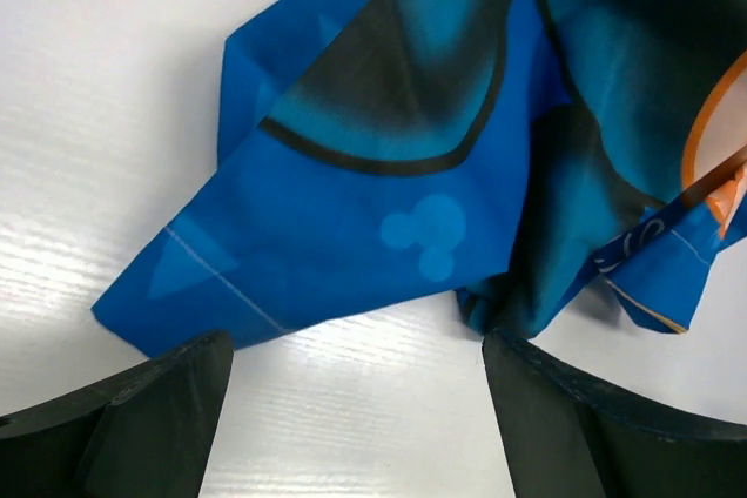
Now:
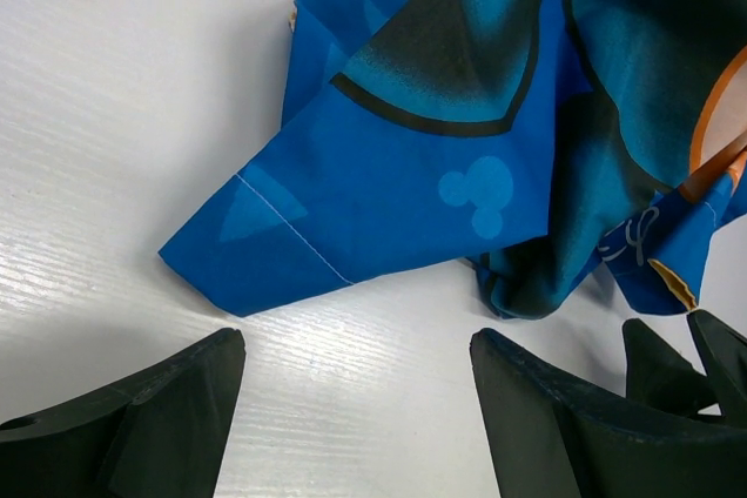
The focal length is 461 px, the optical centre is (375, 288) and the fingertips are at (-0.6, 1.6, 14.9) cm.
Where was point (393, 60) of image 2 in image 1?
[325, 98]
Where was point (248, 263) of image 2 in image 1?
[181, 317]
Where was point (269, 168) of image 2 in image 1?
[198, 219]
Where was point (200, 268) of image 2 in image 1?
[131, 324]
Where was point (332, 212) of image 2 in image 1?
[264, 262]
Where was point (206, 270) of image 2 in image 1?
[138, 326]
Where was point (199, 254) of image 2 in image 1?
[129, 310]
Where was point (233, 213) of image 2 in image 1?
[162, 267]
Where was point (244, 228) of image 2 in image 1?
[174, 282]
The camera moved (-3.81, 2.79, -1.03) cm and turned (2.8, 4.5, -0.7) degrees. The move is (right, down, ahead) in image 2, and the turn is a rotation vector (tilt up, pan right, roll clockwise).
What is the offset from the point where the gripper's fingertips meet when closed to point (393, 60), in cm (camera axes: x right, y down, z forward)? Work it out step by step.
In image 1: (325, 98)
Lens distortion: small
With the camera's turn undone = (325, 98) rotated by (-2.8, -4.5, 0.7) degrees = (291, 121)
Parallax in x = 291 - 393 = -102 px
Pixels from centre = 291 - 375 = -84 px
Depth = (focal length * move right - pixels from centre * move ahead) / parallax = (461 * (-3.81) - (-84) * (-1.03)) / (-102) = (-1756.41 - 86.52) / (-102) = -1842.93 / (-102) = 18.1 cm
Right of the camera = (x - centre x) * depth / focal length = (393 - 375) * 18.1 / 461 = 0.7 cm
Down from the camera = (y - centre y) * depth / focal length = (60 - 288) * 18.1 / 461 = -9.0 cm
From the fingertips = (right, down, depth) - fingertips = (0.7, -9.0, 18.1) - (-0.6, 1.6, 14.9) = (1.3, -10.6, 3.2) cm
If I closed now, would that point be between the fingertips? no
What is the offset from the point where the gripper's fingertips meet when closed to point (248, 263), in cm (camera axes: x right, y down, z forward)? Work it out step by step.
In image 1: (181, 317)
Lens distortion: small
With the camera's turn undone = (181, 317) rotated by (-2.8, -4.5, 0.7) degrees = (135, 339)
Parallax in x = 135 - 248 = -113 px
Pixels from centre = 135 - 375 = -240 px
Depth = (focal length * move right - pixels from centre * move ahead) / parallax = (461 * (-3.81) - (-240) * (-1.03)) / (-113) = (-1756.41 - 247.2) / (-113) = -2003.61 / (-113) = 17.7 cm
Right of the camera = (x - centre x) * depth / focal length = (248 - 375) * 17.7 / 461 = -4.9 cm
Down from the camera = (y - centre y) * depth / focal length = (263 - 288) * 17.7 / 461 = -1.0 cm
From the fingertips = (right, down, depth) - fingertips = (-4.9, -1.0, 17.7) - (-0.6, 1.6, 14.9) = (-4.3, -2.6, 2.8) cm
If I closed now, would that point be between the fingertips? no
